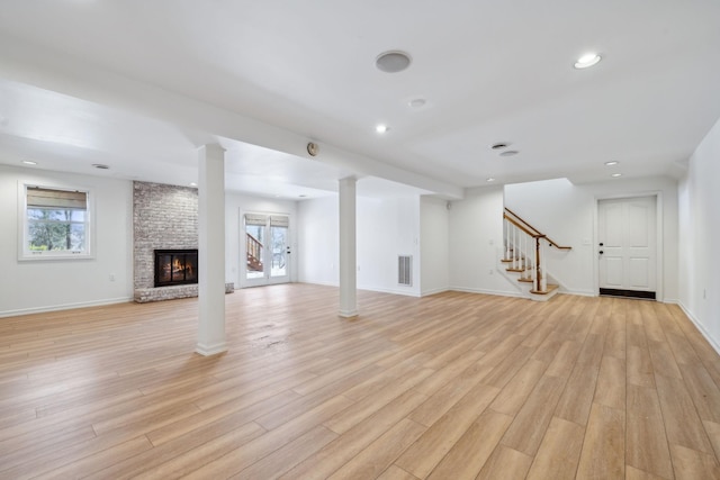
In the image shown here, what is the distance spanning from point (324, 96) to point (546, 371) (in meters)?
3.27

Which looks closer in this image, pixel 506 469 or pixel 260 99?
pixel 506 469

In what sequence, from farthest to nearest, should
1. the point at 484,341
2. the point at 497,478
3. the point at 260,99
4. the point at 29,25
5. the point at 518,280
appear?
the point at 518,280 > the point at 484,341 > the point at 260,99 > the point at 29,25 > the point at 497,478

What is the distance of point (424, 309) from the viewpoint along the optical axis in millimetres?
5641

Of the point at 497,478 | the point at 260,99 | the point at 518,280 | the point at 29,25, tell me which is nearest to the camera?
the point at 497,478

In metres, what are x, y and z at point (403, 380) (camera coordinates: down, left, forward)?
(1.23, -0.38, 2.77)

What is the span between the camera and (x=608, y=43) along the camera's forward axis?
2104mm

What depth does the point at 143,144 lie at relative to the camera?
344 cm

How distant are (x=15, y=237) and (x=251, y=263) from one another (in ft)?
14.6

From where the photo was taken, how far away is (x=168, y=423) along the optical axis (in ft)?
6.95

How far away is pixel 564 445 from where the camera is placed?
1.89 m

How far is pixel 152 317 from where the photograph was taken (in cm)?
507

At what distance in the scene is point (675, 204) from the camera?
6051 mm

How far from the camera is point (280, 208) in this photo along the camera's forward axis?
930cm

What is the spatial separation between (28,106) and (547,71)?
4.12 metres

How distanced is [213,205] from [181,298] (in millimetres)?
4332

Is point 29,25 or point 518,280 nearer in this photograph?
point 29,25

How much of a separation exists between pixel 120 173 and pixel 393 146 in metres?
5.09

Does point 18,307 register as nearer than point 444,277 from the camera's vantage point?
Yes

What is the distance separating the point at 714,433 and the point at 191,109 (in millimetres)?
4605

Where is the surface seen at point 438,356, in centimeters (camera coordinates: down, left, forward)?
(123, -82, 334)

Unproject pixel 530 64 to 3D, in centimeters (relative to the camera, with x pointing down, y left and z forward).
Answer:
(-130, -126, 236)

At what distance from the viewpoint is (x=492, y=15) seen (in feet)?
6.06
